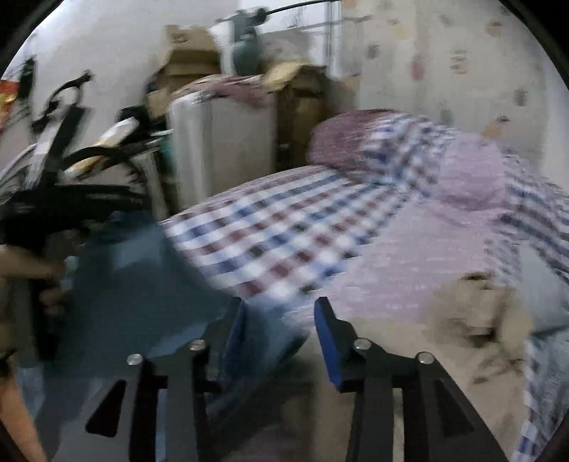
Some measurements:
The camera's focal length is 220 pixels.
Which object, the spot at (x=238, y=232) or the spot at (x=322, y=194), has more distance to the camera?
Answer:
The spot at (x=322, y=194) lies farther out.
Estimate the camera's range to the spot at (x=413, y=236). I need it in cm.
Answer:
42.4 centimetres or so.
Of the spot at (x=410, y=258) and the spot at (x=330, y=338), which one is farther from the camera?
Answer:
The spot at (x=410, y=258), I'd say.
